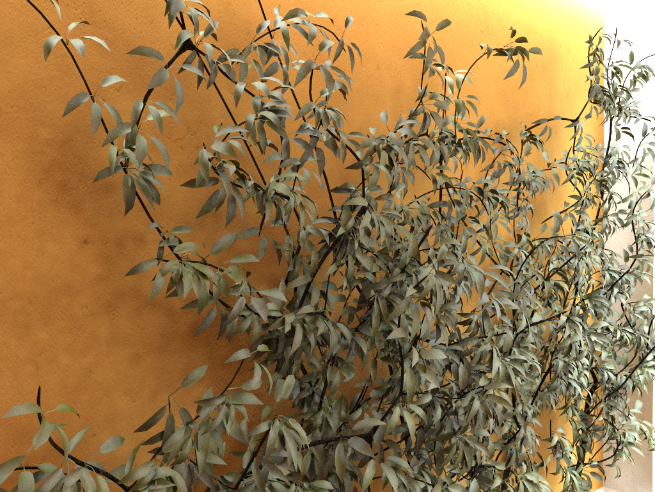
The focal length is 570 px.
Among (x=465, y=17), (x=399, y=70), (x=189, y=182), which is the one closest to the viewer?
(x=189, y=182)

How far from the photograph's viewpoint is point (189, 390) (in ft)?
5.14

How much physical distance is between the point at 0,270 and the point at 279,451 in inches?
29.4

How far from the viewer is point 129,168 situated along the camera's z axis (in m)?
1.46

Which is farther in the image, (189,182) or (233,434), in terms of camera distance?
(189,182)

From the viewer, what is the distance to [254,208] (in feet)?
5.54

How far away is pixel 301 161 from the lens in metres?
1.51

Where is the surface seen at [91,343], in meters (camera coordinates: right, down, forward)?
(-0.58, 0.24, 1.40)

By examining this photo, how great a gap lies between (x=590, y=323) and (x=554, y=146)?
95cm

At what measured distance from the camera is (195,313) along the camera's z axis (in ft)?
5.17

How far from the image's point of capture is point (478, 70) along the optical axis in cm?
235

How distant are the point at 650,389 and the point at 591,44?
173 cm

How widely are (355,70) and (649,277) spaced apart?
1955 mm

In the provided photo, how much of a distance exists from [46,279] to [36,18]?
0.61 metres

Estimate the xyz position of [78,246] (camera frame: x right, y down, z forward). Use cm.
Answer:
(-61, 0, 138)

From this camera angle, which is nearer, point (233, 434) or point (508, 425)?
point (233, 434)

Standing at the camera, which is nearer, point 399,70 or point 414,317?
point 414,317

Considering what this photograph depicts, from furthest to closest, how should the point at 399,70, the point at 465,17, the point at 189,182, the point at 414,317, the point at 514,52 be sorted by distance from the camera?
the point at 465,17 > the point at 399,70 > the point at 514,52 > the point at 414,317 > the point at 189,182

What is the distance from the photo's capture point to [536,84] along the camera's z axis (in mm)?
2627

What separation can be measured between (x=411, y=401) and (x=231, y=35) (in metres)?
1.20

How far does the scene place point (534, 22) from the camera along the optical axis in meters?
2.61

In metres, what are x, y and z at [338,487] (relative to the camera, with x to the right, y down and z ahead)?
(0.03, 0.69, 1.61)

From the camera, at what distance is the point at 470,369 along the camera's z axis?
5.63 ft
